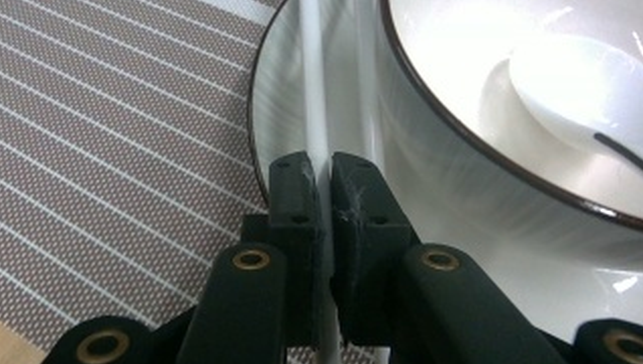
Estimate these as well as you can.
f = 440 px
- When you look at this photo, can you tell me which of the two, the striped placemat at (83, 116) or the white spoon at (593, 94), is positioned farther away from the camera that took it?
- The striped placemat is deeper.
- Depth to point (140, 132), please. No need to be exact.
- 168 millimetres from the camera.
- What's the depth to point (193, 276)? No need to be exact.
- 145 millimetres or so.
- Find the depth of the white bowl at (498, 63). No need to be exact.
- I'd estimate 146 millimetres.
